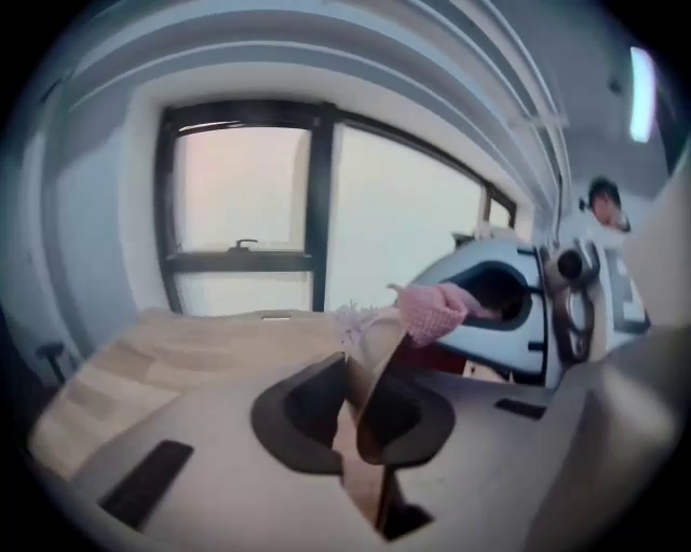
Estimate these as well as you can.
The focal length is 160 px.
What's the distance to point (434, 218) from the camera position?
Roughly 1161 millimetres
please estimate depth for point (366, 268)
Roughly 1095 millimetres
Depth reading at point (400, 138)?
Roughly 845 millimetres
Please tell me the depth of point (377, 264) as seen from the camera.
Roughly 1111 millimetres
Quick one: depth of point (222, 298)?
Roughly 847 millimetres
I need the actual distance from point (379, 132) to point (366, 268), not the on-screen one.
Roughly 893 millimetres
